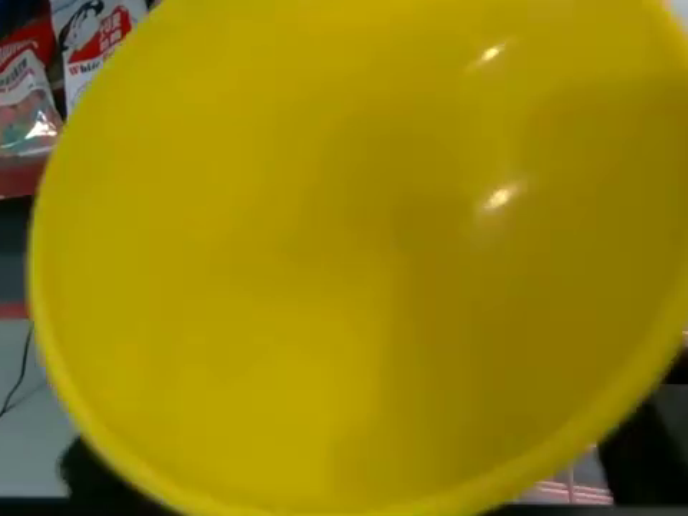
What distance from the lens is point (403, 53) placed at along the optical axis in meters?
0.11

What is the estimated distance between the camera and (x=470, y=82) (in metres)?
0.11

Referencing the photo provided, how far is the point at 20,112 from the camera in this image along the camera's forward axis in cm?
56.6

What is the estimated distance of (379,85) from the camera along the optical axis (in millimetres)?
114

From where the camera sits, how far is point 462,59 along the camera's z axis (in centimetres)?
10.8

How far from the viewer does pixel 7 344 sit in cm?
114.4

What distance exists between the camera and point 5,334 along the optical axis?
115.5 centimetres

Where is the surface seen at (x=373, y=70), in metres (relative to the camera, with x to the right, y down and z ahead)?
(0.008, -0.046, 0.114)

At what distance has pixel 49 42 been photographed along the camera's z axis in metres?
0.56

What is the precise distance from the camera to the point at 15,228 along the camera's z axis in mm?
1120

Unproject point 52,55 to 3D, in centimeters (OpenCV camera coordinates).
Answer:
(-33.8, -23.6, 55.9)
